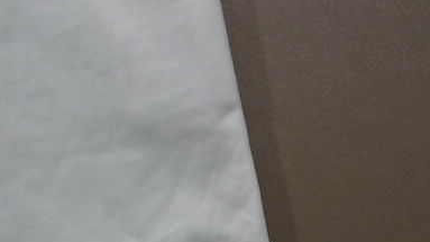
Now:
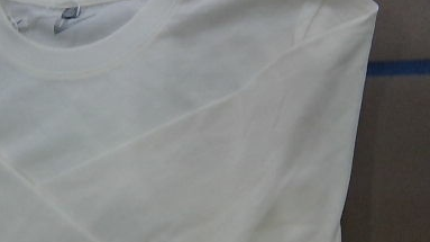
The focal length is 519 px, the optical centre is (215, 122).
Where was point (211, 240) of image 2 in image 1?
out of view
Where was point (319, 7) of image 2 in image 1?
out of view
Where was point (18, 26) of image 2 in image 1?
out of view
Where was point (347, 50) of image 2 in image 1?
out of view
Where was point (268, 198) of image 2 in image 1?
out of view
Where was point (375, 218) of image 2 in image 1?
out of view
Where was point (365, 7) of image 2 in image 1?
out of view
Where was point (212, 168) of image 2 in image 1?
out of view
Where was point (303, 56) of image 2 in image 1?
out of view
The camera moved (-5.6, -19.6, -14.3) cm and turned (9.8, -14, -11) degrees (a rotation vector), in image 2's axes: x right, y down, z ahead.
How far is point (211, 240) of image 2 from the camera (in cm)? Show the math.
Match in image 1: out of view, so can't triangulate
Estimated depth ~ 34.8 cm
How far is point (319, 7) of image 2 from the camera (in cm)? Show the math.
Match in image 1: out of view, so can't triangulate
Estimated depth ~ 35.6 cm
